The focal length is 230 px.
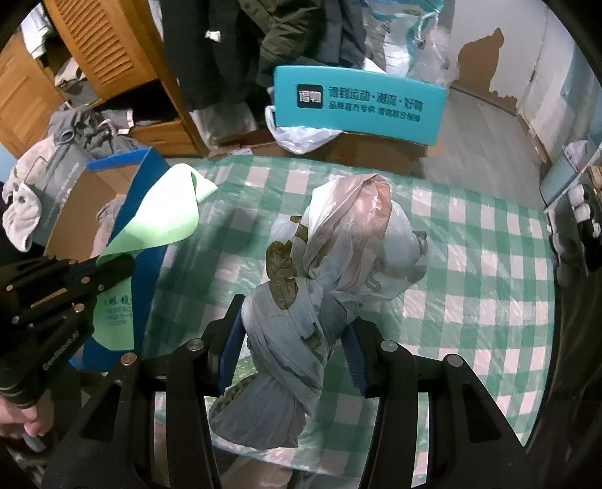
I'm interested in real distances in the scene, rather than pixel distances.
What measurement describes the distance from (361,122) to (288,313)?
43.8 cm

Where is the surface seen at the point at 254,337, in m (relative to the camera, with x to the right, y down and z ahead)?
(-0.015, 0.039, 0.090)

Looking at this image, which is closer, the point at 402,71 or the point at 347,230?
the point at 347,230

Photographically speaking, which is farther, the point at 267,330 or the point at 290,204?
the point at 290,204

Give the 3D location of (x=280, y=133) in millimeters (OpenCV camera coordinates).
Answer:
(-23, -236, 460)

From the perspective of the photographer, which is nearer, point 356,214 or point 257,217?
point 356,214

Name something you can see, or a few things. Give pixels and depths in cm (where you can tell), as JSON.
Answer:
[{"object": "grey floor", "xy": [485, 147]}, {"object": "knotted plastic bag", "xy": [301, 331], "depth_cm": 8.7}, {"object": "bench", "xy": [489, 286]}, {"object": "pale wall", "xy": [508, 49]}]

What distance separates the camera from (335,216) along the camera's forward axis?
0.101 meters

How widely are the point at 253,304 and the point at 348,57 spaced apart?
0.478 meters

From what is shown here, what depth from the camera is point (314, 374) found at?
86 mm

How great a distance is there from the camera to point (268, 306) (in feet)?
0.310

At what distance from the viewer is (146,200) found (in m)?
0.160

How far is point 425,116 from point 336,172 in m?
0.256

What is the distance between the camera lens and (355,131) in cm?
42.3

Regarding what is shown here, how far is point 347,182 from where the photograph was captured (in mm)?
105

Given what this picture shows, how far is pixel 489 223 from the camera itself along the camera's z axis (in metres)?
0.254

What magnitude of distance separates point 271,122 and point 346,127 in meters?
0.164

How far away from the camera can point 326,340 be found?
3.52 inches
